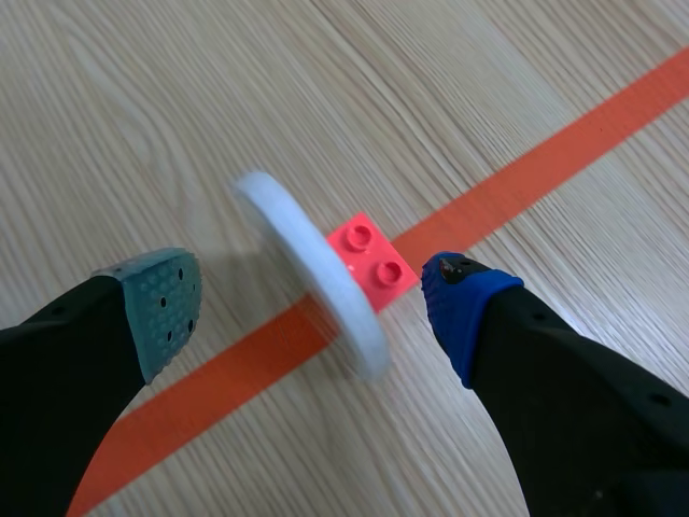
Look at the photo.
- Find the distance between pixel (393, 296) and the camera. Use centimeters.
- About 16.0 cm.
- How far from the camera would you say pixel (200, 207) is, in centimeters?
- About 16.8 cm.
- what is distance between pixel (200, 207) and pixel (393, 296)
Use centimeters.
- About 8.4 cm.
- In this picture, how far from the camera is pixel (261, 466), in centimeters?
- About 14.5 cm.
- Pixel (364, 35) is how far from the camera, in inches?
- About 7.7 in.
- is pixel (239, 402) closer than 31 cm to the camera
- Yes.
